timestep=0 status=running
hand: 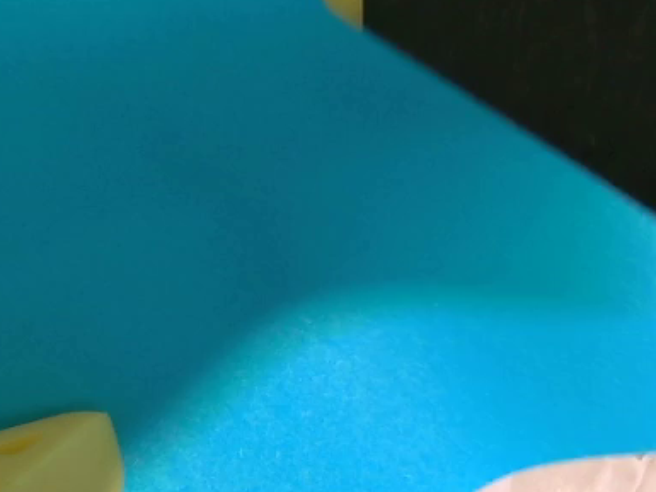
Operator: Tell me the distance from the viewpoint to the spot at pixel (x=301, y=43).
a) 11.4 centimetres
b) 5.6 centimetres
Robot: a
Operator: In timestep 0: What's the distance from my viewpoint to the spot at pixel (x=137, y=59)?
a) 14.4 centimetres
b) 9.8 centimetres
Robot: b
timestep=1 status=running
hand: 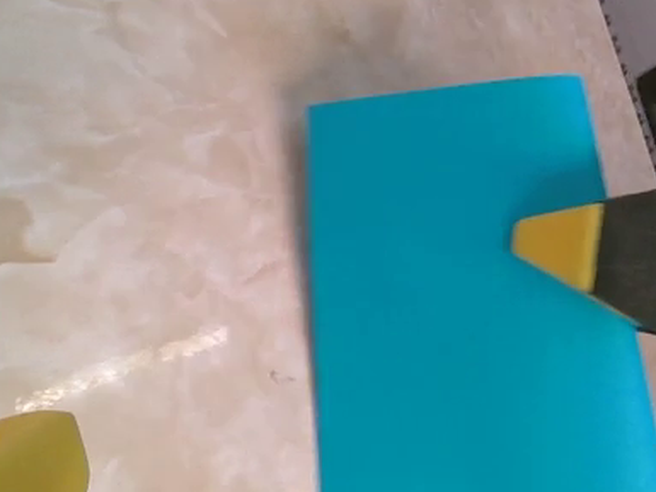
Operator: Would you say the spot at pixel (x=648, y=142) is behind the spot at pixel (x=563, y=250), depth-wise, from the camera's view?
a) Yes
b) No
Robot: a
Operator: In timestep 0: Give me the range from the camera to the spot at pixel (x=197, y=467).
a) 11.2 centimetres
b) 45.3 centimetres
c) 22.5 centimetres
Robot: a
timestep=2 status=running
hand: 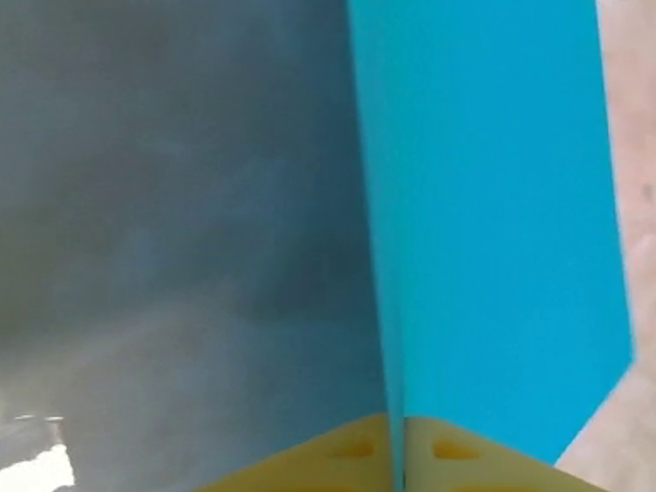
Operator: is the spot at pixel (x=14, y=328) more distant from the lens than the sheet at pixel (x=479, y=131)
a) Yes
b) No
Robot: b
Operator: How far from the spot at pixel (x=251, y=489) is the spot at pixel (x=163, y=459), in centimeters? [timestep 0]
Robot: 1.8 centimetres
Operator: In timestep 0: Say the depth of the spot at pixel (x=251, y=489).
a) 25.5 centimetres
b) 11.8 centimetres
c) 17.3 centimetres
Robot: b
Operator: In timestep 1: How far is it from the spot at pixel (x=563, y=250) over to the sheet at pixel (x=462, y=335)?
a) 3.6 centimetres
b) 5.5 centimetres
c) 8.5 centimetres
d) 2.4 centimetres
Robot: b
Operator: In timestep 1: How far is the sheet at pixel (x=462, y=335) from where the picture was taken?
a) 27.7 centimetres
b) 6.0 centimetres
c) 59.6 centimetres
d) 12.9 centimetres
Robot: a
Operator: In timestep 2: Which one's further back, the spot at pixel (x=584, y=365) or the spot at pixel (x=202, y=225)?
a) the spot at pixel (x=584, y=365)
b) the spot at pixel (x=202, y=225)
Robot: a
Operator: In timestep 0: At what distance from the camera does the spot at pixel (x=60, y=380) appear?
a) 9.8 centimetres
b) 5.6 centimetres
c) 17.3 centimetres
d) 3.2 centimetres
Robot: a
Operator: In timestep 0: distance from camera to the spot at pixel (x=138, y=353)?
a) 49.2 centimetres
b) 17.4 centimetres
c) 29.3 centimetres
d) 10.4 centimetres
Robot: d
